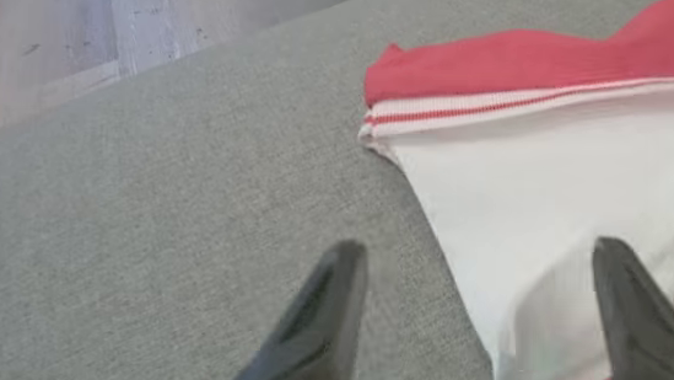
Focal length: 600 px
The distance from the white collar @ [648, 209] to the surface at [101, 288] is 16 cm.
Between the surface at [588, 47] and the surface at [12, 14], the distance is 139 cm.
From where the picture was taken, the surface at [101, 288] is about 20 cm away.
Between the white collar @ [648, 209] and the surface at [588, 47], the greater distance from the camera belongs to the surface at [588, 47].
